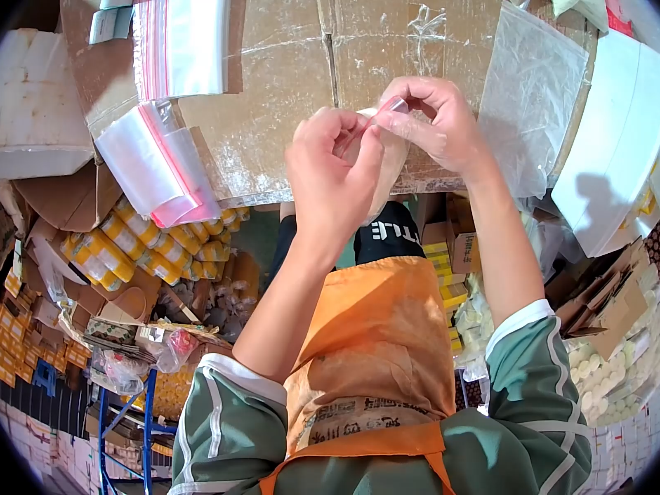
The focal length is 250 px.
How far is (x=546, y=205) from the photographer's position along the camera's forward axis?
508 millimetres

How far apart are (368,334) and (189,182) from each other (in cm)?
40.5

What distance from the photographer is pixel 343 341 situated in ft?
1.386

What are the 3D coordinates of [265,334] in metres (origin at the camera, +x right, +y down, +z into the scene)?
(-0.069, 0.094, 0.255)

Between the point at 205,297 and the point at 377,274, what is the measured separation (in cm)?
94.4

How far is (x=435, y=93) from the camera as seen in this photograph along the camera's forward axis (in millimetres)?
174

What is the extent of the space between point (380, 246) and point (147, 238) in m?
0.795

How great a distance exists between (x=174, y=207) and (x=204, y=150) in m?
0.131

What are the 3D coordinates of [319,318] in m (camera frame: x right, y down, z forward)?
(-0.020, 0.130, 0.454)

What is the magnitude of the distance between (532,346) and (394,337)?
240 millimetres

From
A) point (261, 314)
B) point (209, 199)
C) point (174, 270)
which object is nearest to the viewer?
point (261, 314)

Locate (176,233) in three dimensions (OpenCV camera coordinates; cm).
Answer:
(-63.4, -5.0, 90.9)

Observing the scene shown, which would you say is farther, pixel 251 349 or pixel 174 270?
pixel 174 270

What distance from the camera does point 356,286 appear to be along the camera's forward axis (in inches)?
18.33

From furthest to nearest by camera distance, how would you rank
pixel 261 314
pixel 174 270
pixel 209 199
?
pixel 174 270, pixel 209 199, pixel 261 314

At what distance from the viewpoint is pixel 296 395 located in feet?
1.374

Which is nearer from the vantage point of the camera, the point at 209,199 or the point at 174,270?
the point at 209,199

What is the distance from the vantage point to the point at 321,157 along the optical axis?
184 mm

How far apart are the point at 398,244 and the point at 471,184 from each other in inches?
11.93

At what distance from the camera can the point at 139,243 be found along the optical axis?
0.730m

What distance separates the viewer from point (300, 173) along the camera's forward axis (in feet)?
0.636

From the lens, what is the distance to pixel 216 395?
24.9 centimetres

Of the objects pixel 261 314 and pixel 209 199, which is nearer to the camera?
pixel 261 314
